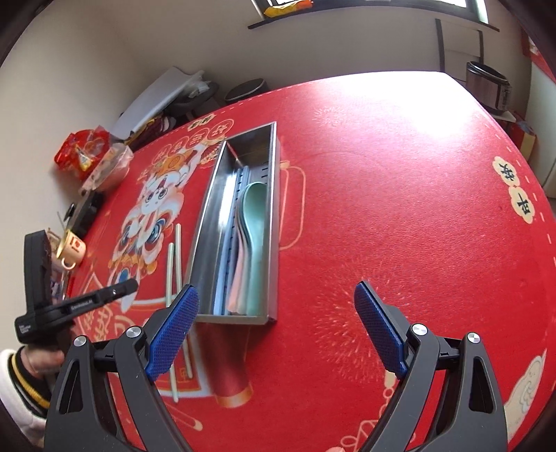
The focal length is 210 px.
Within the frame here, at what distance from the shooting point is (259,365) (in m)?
0.174

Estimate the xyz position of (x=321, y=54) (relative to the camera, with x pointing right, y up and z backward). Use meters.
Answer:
(0.254, 0.948, -0.841)

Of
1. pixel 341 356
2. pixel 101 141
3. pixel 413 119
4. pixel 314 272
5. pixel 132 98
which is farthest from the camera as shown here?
pixel 132 98

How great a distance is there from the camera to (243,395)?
0.161 meters

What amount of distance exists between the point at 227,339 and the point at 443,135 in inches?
15.52

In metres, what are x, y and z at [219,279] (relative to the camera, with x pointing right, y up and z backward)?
(-0.062, -0.056, -0.237)

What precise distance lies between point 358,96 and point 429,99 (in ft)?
0.488

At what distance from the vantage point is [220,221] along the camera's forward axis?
0.279 m

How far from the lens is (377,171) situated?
0.236m

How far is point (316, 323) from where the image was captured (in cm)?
17.8

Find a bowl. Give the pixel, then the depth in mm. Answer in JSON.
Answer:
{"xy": [108, 167], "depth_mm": 574}

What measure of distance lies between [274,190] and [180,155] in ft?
1.186

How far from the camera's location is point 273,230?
207 mm

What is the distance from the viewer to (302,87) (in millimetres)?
436

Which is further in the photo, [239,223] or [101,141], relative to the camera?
[101,141]

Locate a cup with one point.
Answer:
(71, 250)

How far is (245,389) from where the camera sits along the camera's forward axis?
163 mm

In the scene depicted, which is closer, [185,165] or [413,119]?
[413,119]

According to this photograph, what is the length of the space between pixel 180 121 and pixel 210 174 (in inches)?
35.48
